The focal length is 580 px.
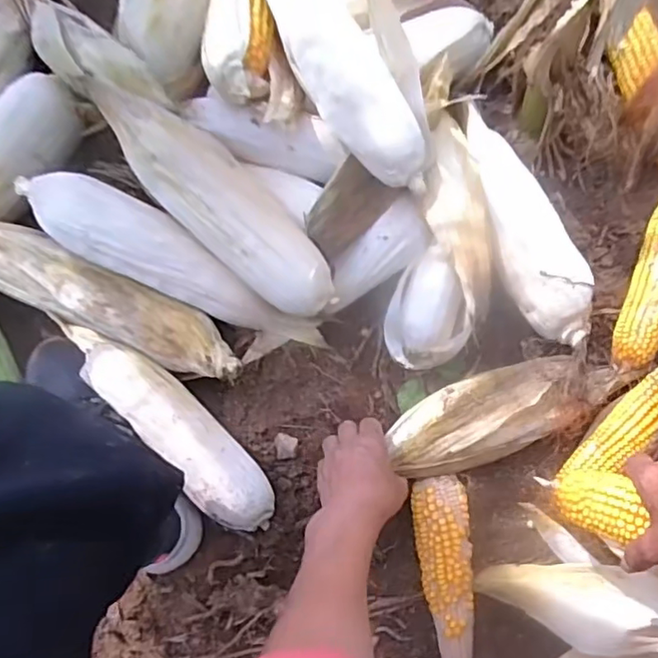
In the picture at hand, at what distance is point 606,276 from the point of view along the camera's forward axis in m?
0.629

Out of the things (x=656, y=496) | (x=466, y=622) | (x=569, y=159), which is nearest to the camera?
(x=656, y=496)

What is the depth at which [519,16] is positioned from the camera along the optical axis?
0.595m

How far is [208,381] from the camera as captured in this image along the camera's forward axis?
61.9 centimetres

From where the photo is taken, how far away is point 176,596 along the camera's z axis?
0.566 m

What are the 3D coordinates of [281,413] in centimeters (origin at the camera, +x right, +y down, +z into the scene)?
(-4.5, 9.0, 60.8)

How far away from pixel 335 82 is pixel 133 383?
0.327 m

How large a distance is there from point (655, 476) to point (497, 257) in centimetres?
29.4

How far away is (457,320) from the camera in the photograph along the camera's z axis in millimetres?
610

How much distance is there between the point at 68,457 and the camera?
0.411 metres

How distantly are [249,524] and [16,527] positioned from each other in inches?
9.67

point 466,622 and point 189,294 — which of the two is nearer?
point 466,622

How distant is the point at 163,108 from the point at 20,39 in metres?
0.251

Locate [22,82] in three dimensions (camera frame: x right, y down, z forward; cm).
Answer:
(-29.1, -22.9, 71.1)

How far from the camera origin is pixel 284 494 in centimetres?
57.2

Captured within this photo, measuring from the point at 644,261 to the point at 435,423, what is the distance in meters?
0.286

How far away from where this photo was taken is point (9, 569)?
315mm

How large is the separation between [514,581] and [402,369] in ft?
0.833

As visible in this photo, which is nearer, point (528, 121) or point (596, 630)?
point (596, 630)

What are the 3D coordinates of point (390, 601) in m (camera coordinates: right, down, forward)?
(0.063, 0.283, 0.557)

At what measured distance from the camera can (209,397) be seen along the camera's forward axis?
614mm

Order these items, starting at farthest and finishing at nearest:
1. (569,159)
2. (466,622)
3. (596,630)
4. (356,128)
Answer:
(569,159) > (356,128) > (466,622) > (596,630)

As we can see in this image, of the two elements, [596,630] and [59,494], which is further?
[596,630]
